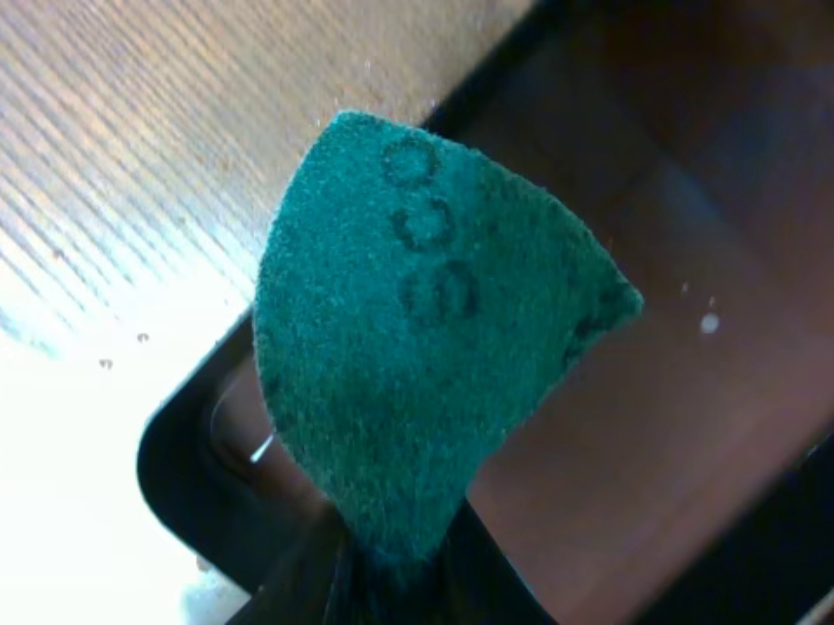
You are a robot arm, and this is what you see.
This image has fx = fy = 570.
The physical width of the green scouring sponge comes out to 4.6 cm.
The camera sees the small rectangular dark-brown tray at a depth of 20.1 cm.
